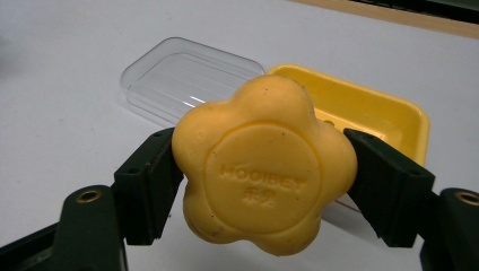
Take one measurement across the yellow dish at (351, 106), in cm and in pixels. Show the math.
Actual span ≈ 12.8 cm
Edges: (268, 70), (427, 138)
Span in pixels = √((427 - 268)² + (138 - 70)²) = 173 px
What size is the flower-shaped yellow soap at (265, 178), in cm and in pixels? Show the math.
Actual span ≈ 5.4 cm
Edges: (202, 105), (315, 237)
Span in pixels = √((315 - 202)² + (237 - 105)²) = 174 px
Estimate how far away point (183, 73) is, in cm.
27.1
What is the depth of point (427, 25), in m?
0.350
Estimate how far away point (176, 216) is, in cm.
17.5
